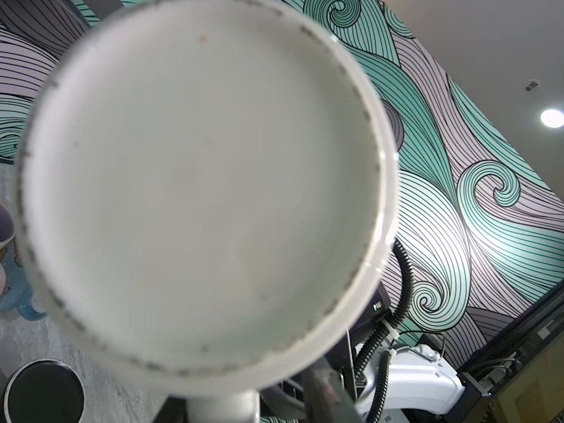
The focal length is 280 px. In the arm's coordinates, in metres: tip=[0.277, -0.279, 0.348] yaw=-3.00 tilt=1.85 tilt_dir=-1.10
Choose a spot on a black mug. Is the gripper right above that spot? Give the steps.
Black mug: pixel (36, 408)
Going straight down, the gripper lands: below the picture
Error right in the picture ≈ -0.036 m
Error up in the picture ≈ 0.160 m
Picture right, in the arm's axes = (cos(yaw), sin(yaw)) = (cos(-3.00), sin(-3.00)) = (-0.990, -0.141)
Picture up, in the arm's axes = (-sin(yaw), cos(yaw)) = (0.141, -0.990)
Move = error right × picture right + error up × picture up = -0.036 × (-0.990, -0.141) + 0.160 × (0.141, -0.990) = (0.058, -0.153) m
Goal = tip + move = (0.277, -0.279) + (0.058, -0.153) = (0.335, -0.432) m
Distance to move = √(0.058² + (-0.153)²) = 0.164 m
Lined up (within 0.02 m)? 0.164 ≥ 0.02, so no
